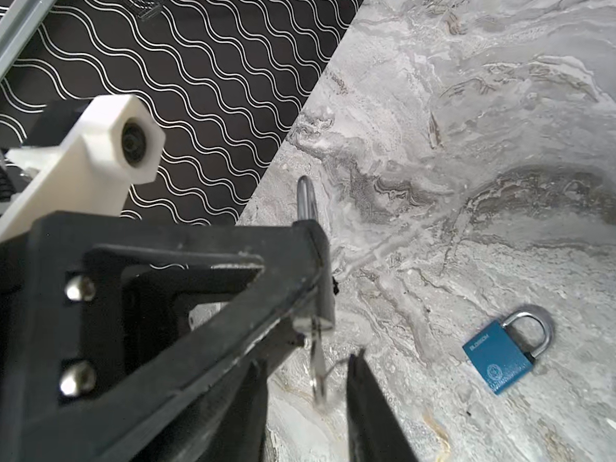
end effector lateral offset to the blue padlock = 15 centimetres right
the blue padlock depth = 26 centimetres
